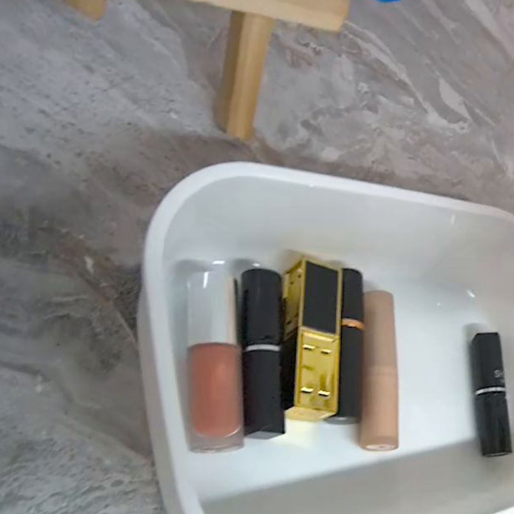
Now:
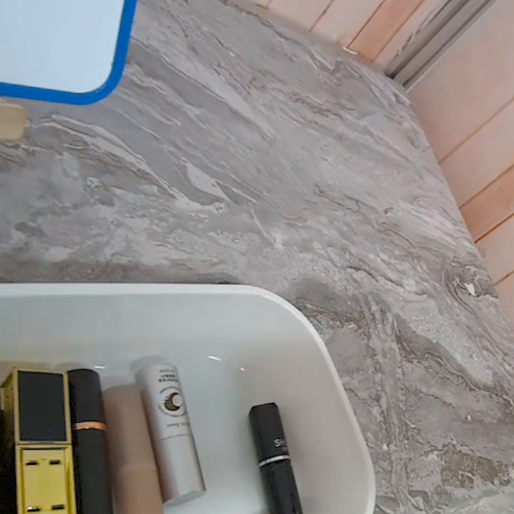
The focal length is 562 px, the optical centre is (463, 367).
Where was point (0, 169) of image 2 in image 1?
[293, 65]
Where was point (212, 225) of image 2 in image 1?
[455, 144]
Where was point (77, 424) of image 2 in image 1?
[344, 320]
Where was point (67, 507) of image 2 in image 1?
[330, 396]
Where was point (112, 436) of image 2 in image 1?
[367, 337]
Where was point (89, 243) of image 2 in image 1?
[355, 147]
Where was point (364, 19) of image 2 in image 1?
out of view
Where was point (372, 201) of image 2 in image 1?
out of view
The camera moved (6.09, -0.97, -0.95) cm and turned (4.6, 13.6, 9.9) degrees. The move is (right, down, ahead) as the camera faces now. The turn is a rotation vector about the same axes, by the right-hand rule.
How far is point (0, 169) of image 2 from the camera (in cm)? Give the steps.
Same point in image 1: (293, 65)
Lens distortion: small, but non-square pixels can throw off triangulation
Depth by eye ≈ 32.4 cm
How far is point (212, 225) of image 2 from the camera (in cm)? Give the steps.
Same point in image 1: (455, 144)
Lens distortion: small, but non-square pixels can throw off triangulation
Depth by eye ≈ 42.8 cm
